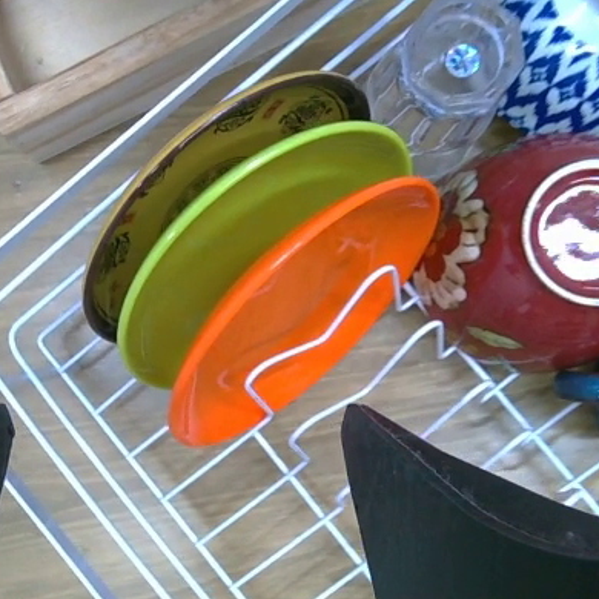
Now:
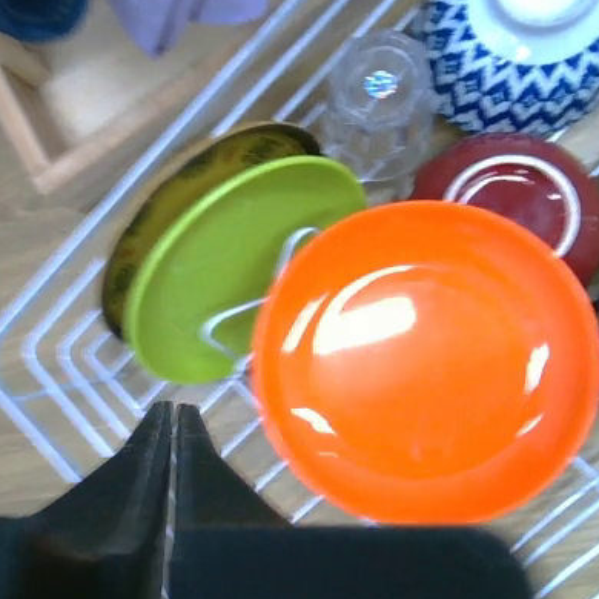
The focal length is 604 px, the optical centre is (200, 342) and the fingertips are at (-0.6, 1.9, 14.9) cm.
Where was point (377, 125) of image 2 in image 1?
[450, 108]
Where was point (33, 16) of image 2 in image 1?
out of view
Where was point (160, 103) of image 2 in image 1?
[168, 38]
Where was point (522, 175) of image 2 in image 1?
out of view
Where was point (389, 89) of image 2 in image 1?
[470, 68]
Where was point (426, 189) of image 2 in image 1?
[492, 191]
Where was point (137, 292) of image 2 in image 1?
[139, 277]
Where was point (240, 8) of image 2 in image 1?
out of view
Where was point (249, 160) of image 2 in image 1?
[287, 123]
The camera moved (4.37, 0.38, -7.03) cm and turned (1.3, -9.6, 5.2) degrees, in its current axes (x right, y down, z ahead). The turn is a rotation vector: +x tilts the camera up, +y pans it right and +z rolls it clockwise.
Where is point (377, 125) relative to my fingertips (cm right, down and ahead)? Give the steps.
Same point in image 1: (450, 108)
Lens distortion: small
Without the rotation = (450, 108) rotated by (-1.3, 9.6, -5.2) degrees = (551, 76)
Disparity in x = 551 − 377 = 174 px
Pixels from centre = 551 − 200 = 351 px
Depth = (focal length × move right − pixels from centre × move ahead) / disparity = (604 × 4.37 − 351 × (-7.03)) / 174 = (2639.48 − (-2467.53)) / 174 = 5107.01 / 174 = 29.4 cm
Right of the camera = (x − centre x) × depth / focal length = (377 − 200) × 29.4 / 604 = 8.6 cm
Down from the camera = (y − centre y) × depth / focal length = (125 − 342) × 29.4 / 604 = -10.6 cm
From the fingertips = (right, down, depth) − fingertips = (8.6, -10.6, 29.4) − (-0.6, 1.9, 14.9) = (9.2, -12.5, 14.5) cm
Between the fingers? no
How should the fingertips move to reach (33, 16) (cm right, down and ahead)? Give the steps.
Same point in image 1: out of view, so can't triangulate
Depth ≈ 22.4 cm
Right of the camera ≈ -6.3 cm
Down from the camera ≈ -12.2 cm
From the fingertips = (right, down, depth) − fingertips = (-6.3, -12.2, 22.4) − (-0.6, 1.9, 14.9) = (-5.7, -14.1, 7.5) cm
Between the fingers? no
